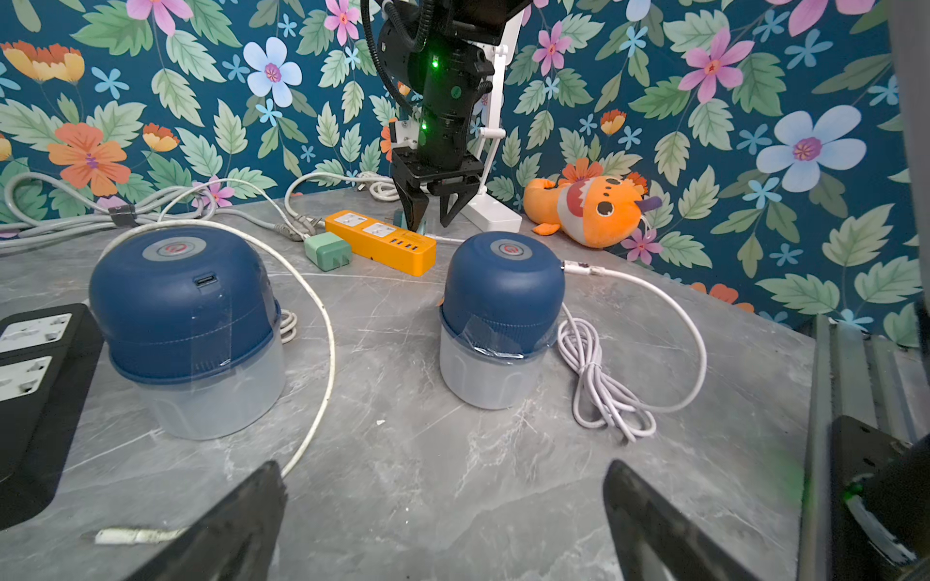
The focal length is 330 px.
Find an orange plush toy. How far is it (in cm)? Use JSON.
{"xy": [596, 206], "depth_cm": 49.8}
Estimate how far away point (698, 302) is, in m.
0.43
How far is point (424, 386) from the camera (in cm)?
27.2
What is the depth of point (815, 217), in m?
0.41
